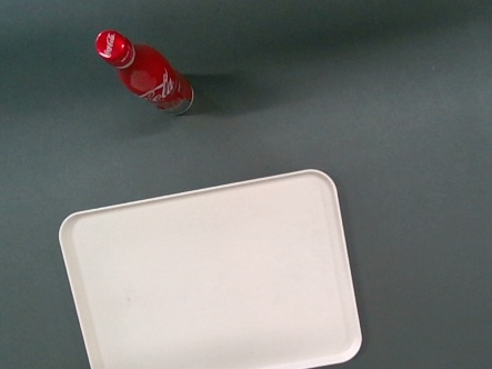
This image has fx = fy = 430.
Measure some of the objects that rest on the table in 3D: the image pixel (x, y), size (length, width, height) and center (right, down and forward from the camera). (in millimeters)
- red bottle: [141, 68]; [52, 49, 166]; [-97, -111, 518] mm

